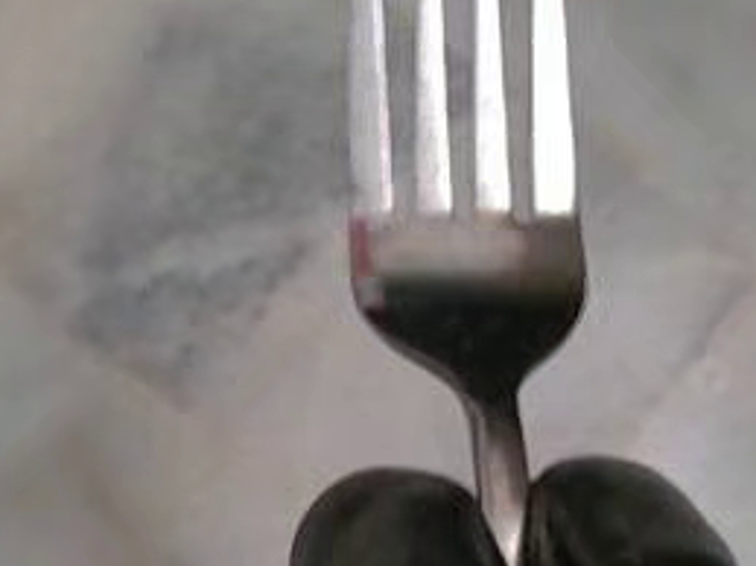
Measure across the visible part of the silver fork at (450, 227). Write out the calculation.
Physical size ≈ 2.2 cm
Edge pixels: (350, 229), (578, 225)
Apparent size = √((578 − 350)² + (229 − 225)²) = 228 px
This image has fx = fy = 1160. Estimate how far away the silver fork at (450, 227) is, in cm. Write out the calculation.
Depth = focal length × physical size / apparent size = 1160 × 2.2 / 228 = 11.2 cm
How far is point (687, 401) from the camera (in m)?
0.629
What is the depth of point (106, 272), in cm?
63.9
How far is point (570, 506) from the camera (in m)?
0.083
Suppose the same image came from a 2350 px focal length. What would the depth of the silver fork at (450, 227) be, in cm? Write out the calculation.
Depth = focal length × physical size / apparent size = 2350 × 2.2 / 228 = 22.7 cm
